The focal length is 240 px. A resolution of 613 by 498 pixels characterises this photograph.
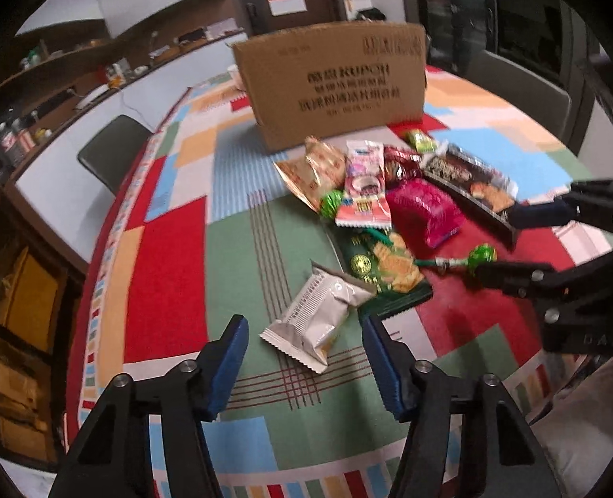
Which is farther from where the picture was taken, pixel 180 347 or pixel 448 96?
pixel 448 96

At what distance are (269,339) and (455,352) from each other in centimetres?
12.0

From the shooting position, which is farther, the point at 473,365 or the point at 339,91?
the point at 339,91

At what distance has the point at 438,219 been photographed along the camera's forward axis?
15.7 cm

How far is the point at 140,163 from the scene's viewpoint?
39.6 cm

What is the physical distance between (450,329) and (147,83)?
2.26 meters

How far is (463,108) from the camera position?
318 mm

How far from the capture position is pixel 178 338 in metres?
0.16

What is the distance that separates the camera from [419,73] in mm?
225

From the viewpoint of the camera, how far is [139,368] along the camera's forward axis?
0.15 metres

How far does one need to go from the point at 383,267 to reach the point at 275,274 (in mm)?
80

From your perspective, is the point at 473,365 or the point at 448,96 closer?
the point at 473,365

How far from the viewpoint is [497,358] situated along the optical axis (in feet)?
0.37

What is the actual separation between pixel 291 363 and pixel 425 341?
0.285 ft

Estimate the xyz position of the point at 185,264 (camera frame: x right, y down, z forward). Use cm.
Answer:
(-11.2, 1.4, 20.7)

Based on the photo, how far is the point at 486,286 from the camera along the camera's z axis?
11.4 centimetres

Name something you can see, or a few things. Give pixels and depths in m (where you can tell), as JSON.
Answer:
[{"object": "white packet", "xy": [319, 317], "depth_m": 0.133}, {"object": "green lollipop", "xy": [480, 258]}, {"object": "upright cardboard box", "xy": [331, 80], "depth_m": 0.222}]

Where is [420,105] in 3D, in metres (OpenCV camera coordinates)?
(0.155, -0.198, 0.264)
